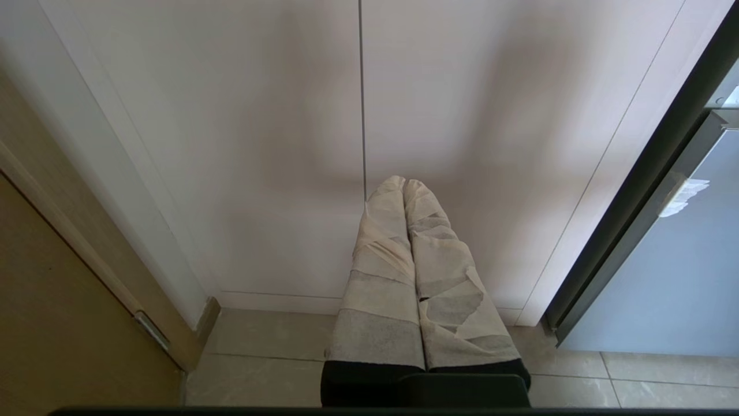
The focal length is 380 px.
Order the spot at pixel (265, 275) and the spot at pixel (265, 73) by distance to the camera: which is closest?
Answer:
Looking at the spot at pixel (265, 275) and the spot at pixel (265, 73), the camera sits closer to the spot at pixel (265, 73).
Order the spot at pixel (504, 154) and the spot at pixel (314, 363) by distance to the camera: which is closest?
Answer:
Looking at the spot at pixel (504, 154) and the spot at pixel (314, 363), the camera sits closer to the spot at pixel (504, 154).
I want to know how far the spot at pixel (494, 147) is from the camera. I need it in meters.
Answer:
From where the picture was taken, the spot at pixel (494, 147) is about 0.714 m away.
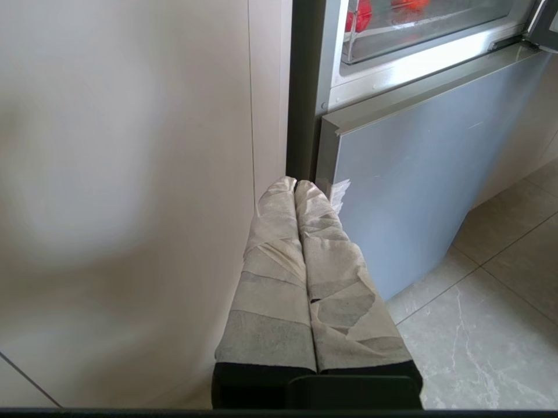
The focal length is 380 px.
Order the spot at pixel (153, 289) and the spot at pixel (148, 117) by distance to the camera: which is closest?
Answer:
Looking at the spot at pixel (153, 289) and the spot at pixel (148, 117), the camera sits closer to the spot at pixel (148, 117).
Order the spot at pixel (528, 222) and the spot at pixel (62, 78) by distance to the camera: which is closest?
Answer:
Looking at the spot at pixel (528, 222) and the spot at pixel (62, 78), the camera sits closer to the spot at pixel (62, 78).
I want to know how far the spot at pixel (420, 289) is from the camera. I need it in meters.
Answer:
From where the picture was taken, the spot at pixel (420, 289) is about 1.297 m away.
